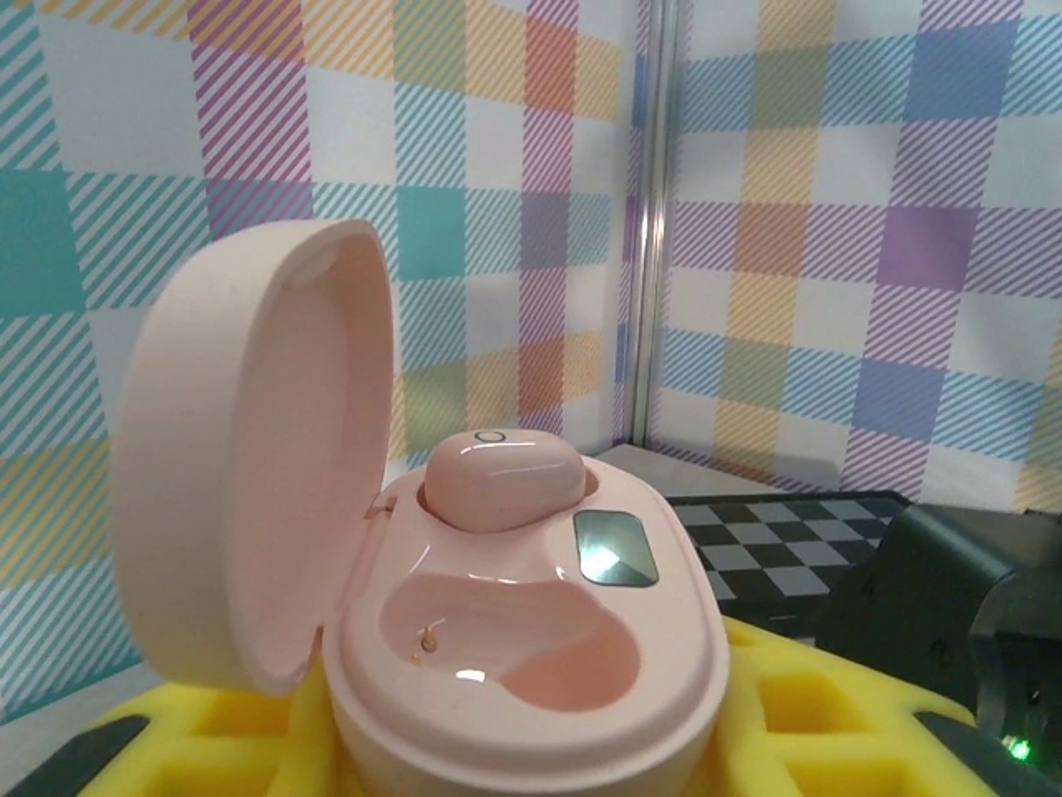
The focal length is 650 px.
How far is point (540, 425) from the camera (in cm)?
83.7
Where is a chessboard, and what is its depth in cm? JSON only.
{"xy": [775, 552], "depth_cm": 56.9}
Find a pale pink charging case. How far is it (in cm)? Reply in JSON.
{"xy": [219, 615], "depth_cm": 5.0}
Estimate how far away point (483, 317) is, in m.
0.719
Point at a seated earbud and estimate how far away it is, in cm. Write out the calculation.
Pixel: (492, 480)
Opposite edges: (425, 481), (584, 481)
Size in the image = 584 - 425 = 159 px
Physical size ≈ 2.1 cm
Depth = focal length * physical size / size in the image = 650 * 2.1 / 159 = 8.6 cm
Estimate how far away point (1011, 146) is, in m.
0.655
